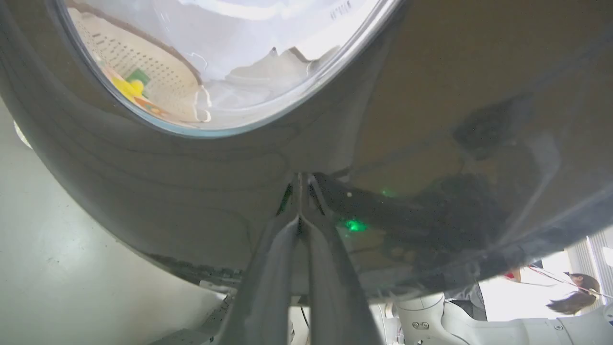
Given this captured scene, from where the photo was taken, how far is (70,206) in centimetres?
39.6

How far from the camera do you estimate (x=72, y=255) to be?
39.0cm

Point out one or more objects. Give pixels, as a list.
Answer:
- person [577, 287]
- door [191, 167]

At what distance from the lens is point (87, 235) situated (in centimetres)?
41.2
